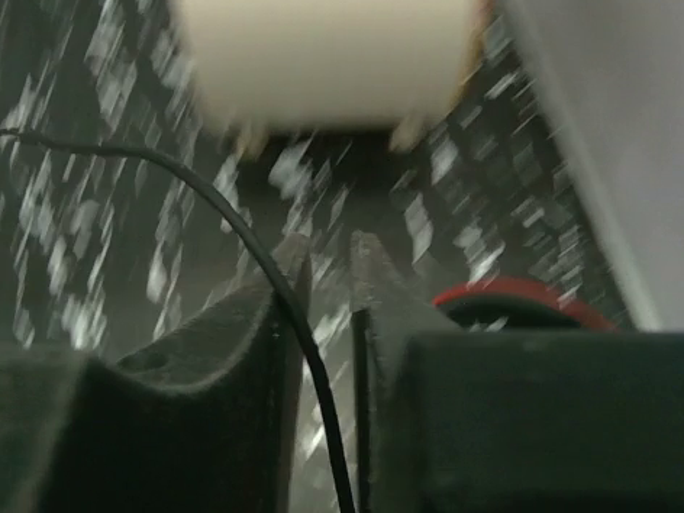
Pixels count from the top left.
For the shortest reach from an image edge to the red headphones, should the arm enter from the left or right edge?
right
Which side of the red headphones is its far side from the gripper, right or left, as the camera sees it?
right
